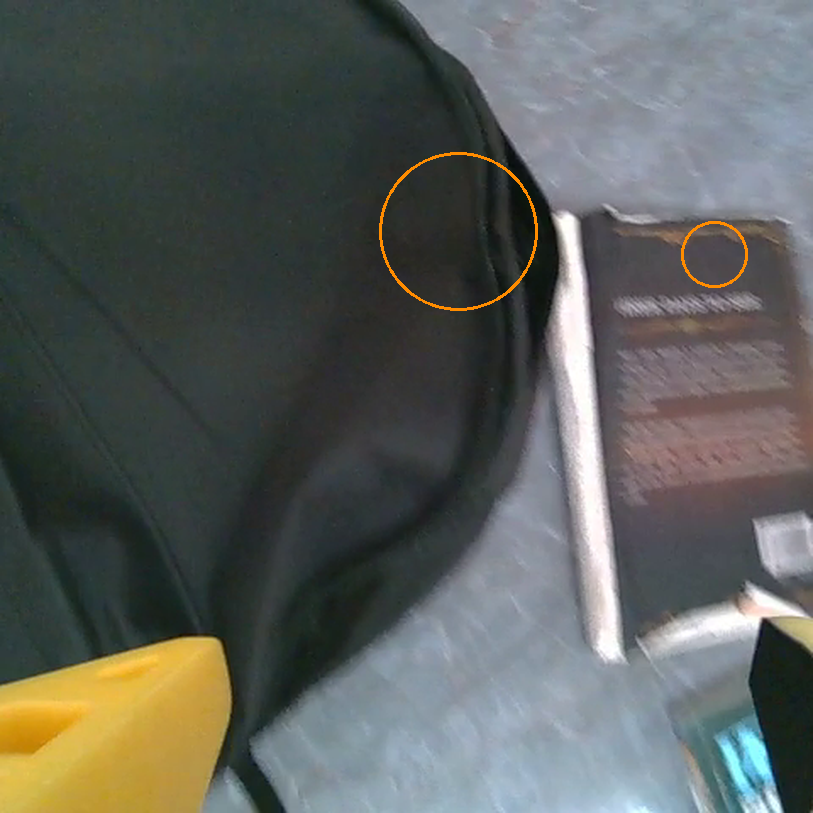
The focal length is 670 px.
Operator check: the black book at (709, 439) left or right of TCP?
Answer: right
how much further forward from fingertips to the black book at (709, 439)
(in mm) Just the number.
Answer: 228
